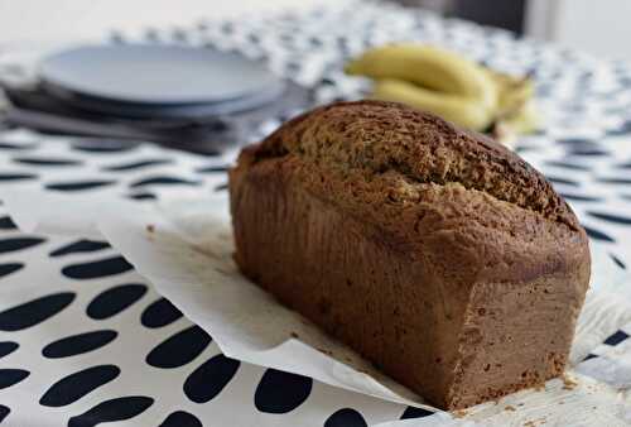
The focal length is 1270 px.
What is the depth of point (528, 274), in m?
0.752
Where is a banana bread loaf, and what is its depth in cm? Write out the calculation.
Position in the image: (414, 248)
Edge pixels: (242, 152), (571, 334)
Apparent size = sqrt((571 - 242)^2 + (334 - 152)^2) = 376 px
Physical size ≈ 22.9 cm
Distance from the camera = focal length * physical size / apparent size = 1270 * 22.9 / 376 = 77.3 cm
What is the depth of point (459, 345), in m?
0.747
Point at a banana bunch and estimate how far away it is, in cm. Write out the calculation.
Position in the image: (448, 86)
Edge pixels: (347, 63), (534, 114)
Apparent size = sqrt((534 - 347)^2 + (114 - 63)^2) = 194 px
Physical size ≈ 17.9 cm
Distance from the camera = focal length * physical size / apparent size = 1270 * 17.9 / 194 = 117.2 cm
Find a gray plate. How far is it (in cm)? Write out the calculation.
Position in the image: (155, 75)
Edge pixels: (39, 70), (277, 80)
Apparent size = sqrt((277 - 39)^2 + (80 - 70)^2) = 238 px
Physical size ≈ 21.7 cm
Distance from the camera = focal length * physical size / apparent size = 1270 * 21.7 / 238 = 115.8 cm
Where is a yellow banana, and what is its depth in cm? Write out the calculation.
Position in the image: (428, 71)
Edge pixels: (351, 61), (495, 86)
Apparent size = sqrt((495 - 351)^2 + (86 - 61)^2) = 146 px
Physical size ≈ 13.8 cm
Distance from the camera = focal length * physical size / apparent size = 1270 * 13.8 / 146 = 120.0 cm
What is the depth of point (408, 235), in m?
0.761
